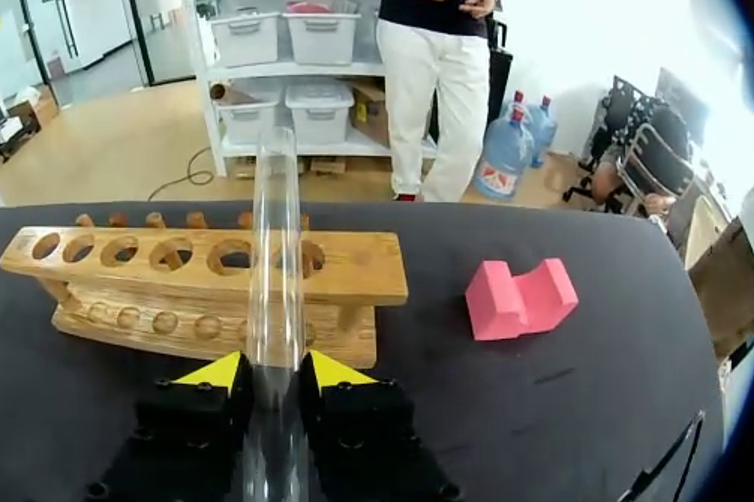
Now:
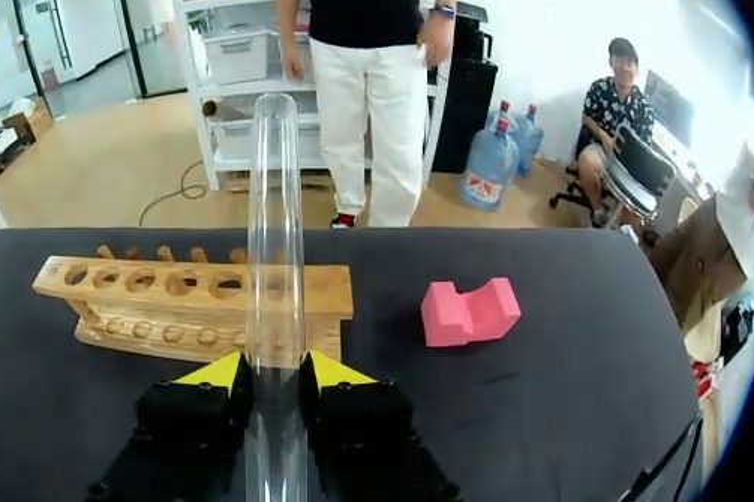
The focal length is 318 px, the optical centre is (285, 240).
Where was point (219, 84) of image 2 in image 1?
[228, 67]
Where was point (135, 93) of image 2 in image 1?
[142, 81]
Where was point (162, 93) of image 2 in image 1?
[170, 81]
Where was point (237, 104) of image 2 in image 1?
[246, 87]
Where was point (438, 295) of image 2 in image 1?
[491, 277]
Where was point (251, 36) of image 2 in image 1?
[260, 18]
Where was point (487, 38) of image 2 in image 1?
[502, 26]
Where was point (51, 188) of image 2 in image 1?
[56, 176]
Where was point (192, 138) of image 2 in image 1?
[200, 124]
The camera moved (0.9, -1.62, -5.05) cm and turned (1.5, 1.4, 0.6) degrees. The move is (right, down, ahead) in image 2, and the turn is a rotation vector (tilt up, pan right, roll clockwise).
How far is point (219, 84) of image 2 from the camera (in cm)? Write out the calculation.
Same point in image 1: (228, 67)
Lens distortion: too large to triangulate
Estimated depth ≈ 126.2 cm
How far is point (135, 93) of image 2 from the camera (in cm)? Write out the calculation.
Same point in image 1: (142, 81)
Lens distortion: too large to triangulate
Estimated depth ≈ 293.4 cm
